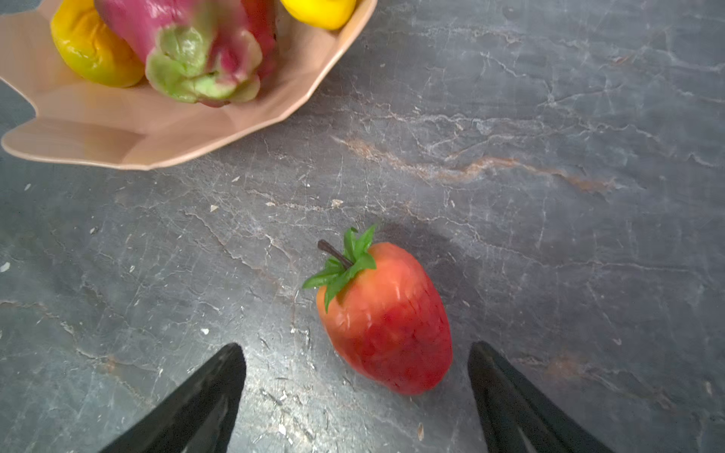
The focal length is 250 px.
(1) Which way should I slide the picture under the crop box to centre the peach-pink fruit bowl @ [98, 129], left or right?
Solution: Right.
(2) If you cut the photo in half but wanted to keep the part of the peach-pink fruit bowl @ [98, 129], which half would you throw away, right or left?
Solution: Right.
